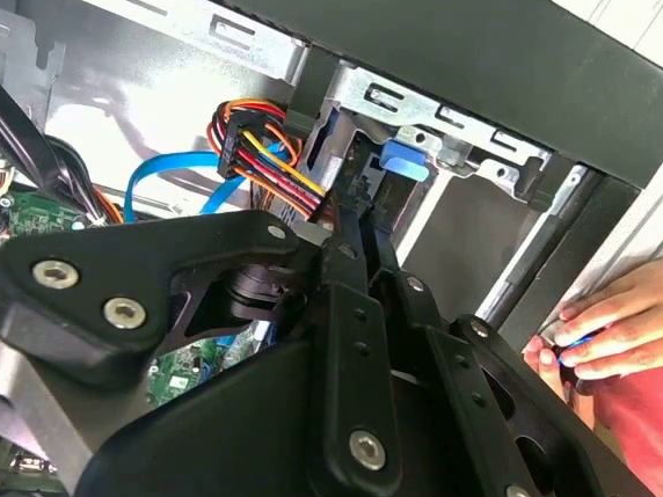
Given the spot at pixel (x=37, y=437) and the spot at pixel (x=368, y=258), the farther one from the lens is the spot at pixel (x=368, y=258).
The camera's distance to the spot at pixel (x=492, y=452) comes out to 75mm.
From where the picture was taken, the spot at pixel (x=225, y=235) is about 103mm away.
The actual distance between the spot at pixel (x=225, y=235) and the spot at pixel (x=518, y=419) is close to 78mm.
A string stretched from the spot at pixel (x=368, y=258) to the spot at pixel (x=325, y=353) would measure 64mm.
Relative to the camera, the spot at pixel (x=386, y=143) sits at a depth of 160mm.
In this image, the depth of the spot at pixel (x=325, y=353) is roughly 82mm.
